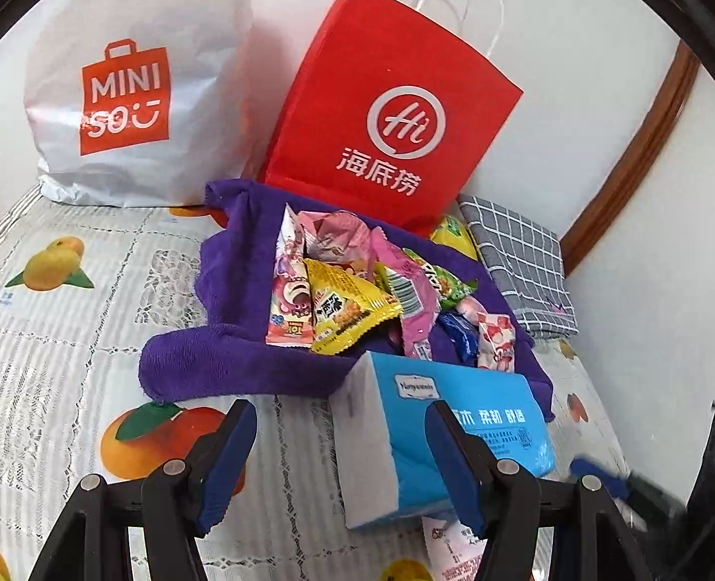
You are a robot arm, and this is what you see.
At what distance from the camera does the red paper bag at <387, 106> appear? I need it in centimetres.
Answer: I'd estimate 27.0 centimetres.
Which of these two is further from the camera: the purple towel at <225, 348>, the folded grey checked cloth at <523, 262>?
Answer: I'd go with the folded grey checked cloth.
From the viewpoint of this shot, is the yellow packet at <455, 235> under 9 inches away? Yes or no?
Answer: no
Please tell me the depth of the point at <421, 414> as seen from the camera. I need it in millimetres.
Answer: Around 145 millimetres.
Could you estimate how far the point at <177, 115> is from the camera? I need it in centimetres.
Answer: Depth: 19.4 centimetres.
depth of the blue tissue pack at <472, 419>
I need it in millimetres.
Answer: About 157 millimetres from the camera.
